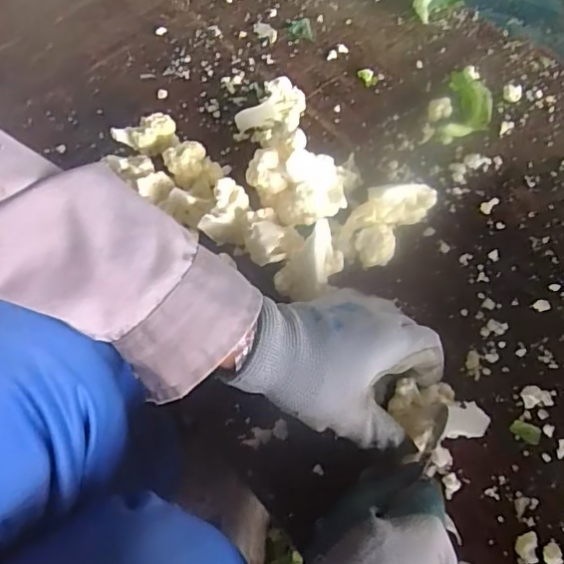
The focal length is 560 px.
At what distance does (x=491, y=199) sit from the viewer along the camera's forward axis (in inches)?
18.89

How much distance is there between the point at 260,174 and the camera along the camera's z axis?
1.476 ft

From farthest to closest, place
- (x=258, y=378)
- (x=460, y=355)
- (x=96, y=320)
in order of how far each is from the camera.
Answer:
(x=460, y=355), (x=258, y=378), (x=96, y=320)

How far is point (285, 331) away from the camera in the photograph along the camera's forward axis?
0.324 metres

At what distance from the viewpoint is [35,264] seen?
276 millimetres

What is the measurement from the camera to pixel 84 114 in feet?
1.825

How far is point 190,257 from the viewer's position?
0.310 meters

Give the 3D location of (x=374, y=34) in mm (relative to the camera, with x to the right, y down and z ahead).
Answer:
(97, -260, 583)

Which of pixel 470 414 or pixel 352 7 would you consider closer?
pixel 470 414

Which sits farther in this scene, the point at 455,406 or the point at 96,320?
the point at 455,406

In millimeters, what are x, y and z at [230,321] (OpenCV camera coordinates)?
(-28, 22, 307)

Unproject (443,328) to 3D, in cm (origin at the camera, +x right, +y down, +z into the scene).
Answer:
(12.4, 3.6, 42.7)

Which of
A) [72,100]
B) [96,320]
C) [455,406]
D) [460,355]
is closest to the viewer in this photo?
[96,320]

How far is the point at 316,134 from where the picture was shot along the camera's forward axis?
537mm

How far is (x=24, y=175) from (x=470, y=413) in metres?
0.309

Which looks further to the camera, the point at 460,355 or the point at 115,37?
the point at 115,37

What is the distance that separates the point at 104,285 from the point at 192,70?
1.213ft

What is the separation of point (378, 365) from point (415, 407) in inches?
2.46

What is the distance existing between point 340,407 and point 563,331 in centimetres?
20.7

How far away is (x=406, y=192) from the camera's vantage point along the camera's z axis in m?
0.449

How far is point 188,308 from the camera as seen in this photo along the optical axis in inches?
11.80

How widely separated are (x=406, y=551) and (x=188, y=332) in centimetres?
15.8

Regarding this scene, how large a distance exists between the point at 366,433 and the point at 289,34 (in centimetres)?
43.8
